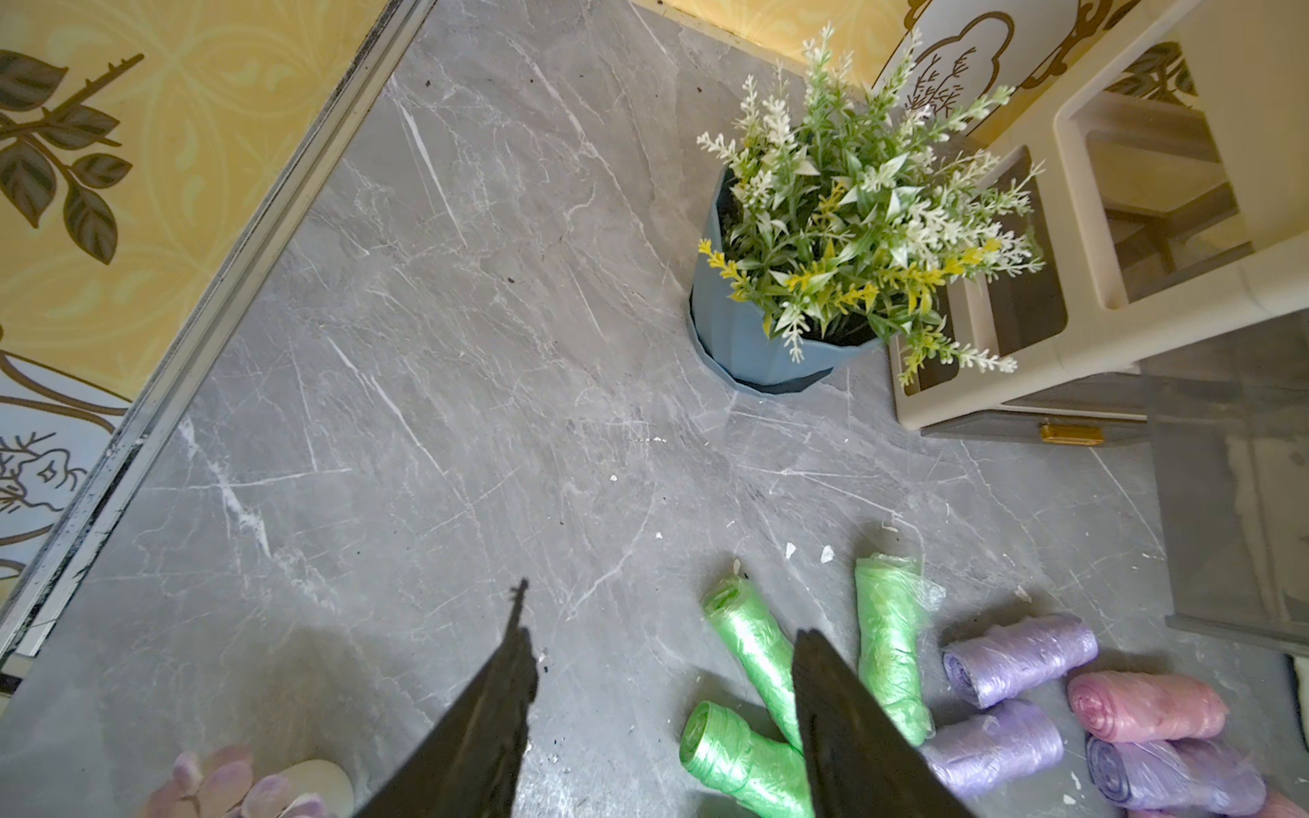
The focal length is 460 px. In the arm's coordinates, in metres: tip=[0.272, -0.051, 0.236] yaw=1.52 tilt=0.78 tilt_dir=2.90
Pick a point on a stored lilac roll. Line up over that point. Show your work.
Stored lilac roll: pixel (1029, 652)
Where the gripper would land: (596, 580)
Error right in the image ≈ 0.297 m
Error up in the image ≈ -0.047 m
Image right, in the arm's axes = (cos(yaw), sin(yaw)) = (cos(1.52), sin(1.52)) = (0.051, 0.999)
Image up, in the arm's axes = (-sin(yaw), cos(yaw)) = (-0.999, 0.051)
Move = error right × image right + error up × image up = 0.297 × (0.051, 0.999) + (-0.047) × (-0.999, 0.051) = (0.062, 0.294) m
Goal = tip + move = (0.272, -0.051) + (0.062, 0.294) = (0.334, 0.243) m
Distance to move = √(0.062² + 0.294²) = 0.300 m
Lined up to begin with (within 0.02 m)? 0.300 ≥ 0.02, so no
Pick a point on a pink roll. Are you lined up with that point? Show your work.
Pink roll: pixel (1134, 708)
Where the gripper would land: (596, 580)
Error right in the image ≈ 0.370 m
Error up in the image ≈ -0.082 m
Image right, in the arm's axes = (cos(yaw), sin(yaw)) = (cos(1.52), sin(1.52)) = (0.051, 0.999)
Image up, in the arm's axes = (-sin(yaw), cos(yaw)) = (-0.999, 0.051)
Move = error right × image right + error up × image up = 0.370 × (0.051, 0.999) + (-0.082) × (-0.999, 0.051) = (0.101, 0.365) m
Goal = tip + move = (0.272, -0.051) + (0.101, 0.365) = (0.373, 0.314) m
Distance to move = √(0.101² + 0.365²) = 0.379 m
Lined up (within 0.02 m)? 0.379 ≥ 0.02, so no
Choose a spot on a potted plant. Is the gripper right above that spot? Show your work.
Potted plant: pixel (852, 219)
Where the gripper would land: (596, 580)
Error right in the image ≈ 0.107 m
Error up in the image ≈ 0.160 m
Image right, in the arm's axes = (cos(yaw), sin(yaw)) = (cos(1.52), sin(1.52)) = (0.051, 0.999)
Image up, in the arm's axes = (-sin(yaw), cos(yaw)) = (-0.999, 0.051)
Move = error right × image right + error up × image up = 0.107 × (0.051, 0.999) + 0.160 × (-0.999, 0.051) = (-0.154, 0.115) m
Goal = tip + move = (0.272, -0.051) + (-0.154, 0.115) = (0.118, 0.064) m
Distance to move = √((-0.154)² + 0.115²) = 0.192 m
Lined up (within 0.02 m)? 0.192 ≥ 0.02, so no
